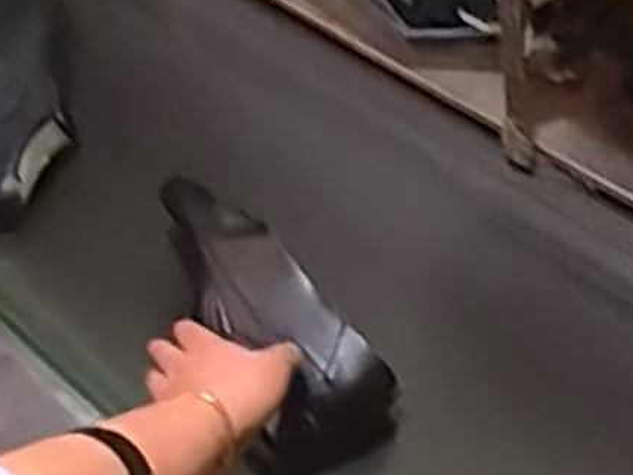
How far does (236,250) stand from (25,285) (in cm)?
27.6

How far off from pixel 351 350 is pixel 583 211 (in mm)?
307

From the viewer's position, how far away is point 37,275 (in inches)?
40.24

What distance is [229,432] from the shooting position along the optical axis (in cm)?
62.2

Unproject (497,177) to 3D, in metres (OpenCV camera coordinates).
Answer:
(0.169, -0.056, 1.025)

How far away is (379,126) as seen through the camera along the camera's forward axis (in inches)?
43.14

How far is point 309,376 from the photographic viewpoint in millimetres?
783

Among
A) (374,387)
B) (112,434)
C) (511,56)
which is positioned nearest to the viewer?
(112,434)

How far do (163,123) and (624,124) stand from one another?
18.56 inches

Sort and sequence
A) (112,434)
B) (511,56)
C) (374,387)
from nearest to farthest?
(112,434) → (374,387) → (511,56)

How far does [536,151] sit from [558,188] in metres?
0.04

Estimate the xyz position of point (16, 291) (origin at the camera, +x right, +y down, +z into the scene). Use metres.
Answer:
(-0.275, 0.049, 1.024)

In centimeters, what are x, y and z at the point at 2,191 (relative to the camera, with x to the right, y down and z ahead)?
(-26.7, -4.0, 94.5)

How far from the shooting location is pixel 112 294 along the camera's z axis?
40.22 inches

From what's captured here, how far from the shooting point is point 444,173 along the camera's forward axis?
1.04 metres

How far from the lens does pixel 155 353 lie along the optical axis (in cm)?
76.3

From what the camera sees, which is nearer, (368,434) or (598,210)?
(368,434)

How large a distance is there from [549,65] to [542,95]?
3.5 cm

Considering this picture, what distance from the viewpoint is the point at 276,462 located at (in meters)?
0.79

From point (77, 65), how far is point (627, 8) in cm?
53.2

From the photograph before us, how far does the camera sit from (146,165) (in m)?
1.01

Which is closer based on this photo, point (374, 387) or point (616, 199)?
point (374, 387)
